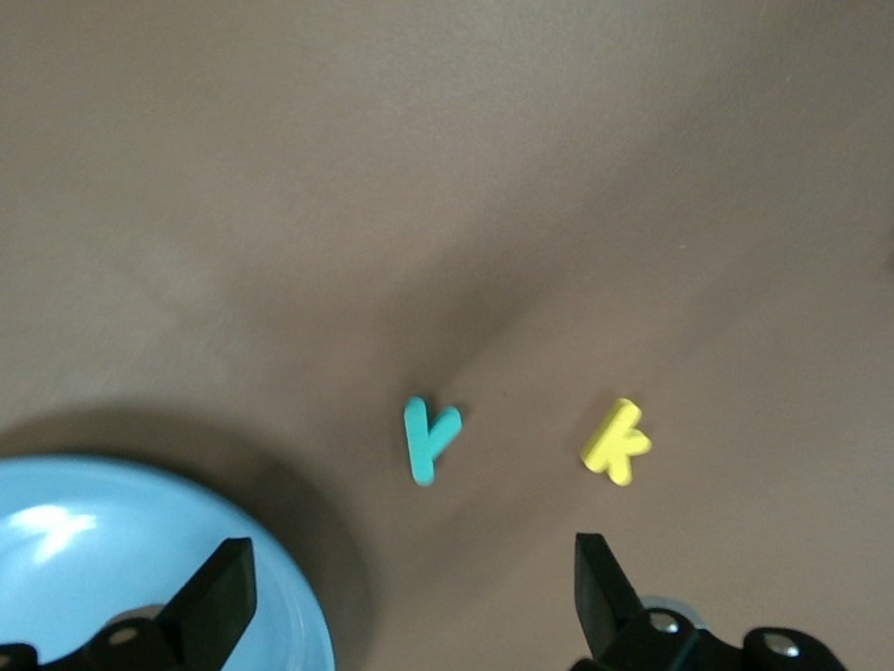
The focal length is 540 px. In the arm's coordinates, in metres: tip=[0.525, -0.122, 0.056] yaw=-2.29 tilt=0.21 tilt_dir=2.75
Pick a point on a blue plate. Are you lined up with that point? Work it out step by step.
Blue plate: at (99, 561)
Spot straight below the gripper: (416, 453)
Gap right in the picture ~ -0.133 m
Gap up in the picture ~ -0.042 m
Picture right, in the arm's axes = (cos(yaw), sin(yaw)) = (cos(-2.29), sin(-2.29)) = (-0.659, -0.752)
Picture up, in the arm's axes = (-sin(yaw), cos(yaw)) = (0.752, -0.659)
Move = gap right * picture right + gap up * picture up = -0.133 * (-0.659, -0.752) + (-0.042) * (0.752, -0.659) = (0.056, 0.128) m
Target = tip + move = (0.525, -0.122) + (0.056, 0.128) = (0.581, 0.006) m
Distance to move = sqrt(0.056**2 + 0.128**2) = 0.140 m
Lined up (within 0.02 m)? 0.140 >= 0.02, so no
